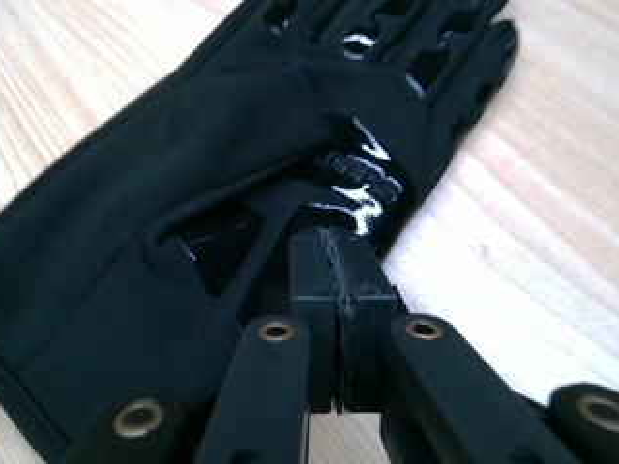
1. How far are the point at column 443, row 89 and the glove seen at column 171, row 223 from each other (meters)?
Best guess: 0.099 meters.
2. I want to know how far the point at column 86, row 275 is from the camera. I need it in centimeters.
About 10.3 centimeters.
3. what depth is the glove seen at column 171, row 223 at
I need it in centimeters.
The glove seen at column 171, row 223 sits about 11.1 centimeters away.
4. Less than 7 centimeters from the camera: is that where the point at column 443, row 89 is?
No
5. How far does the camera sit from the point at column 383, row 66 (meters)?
I'd estimate 0.148 meters.
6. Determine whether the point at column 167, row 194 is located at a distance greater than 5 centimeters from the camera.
Yes
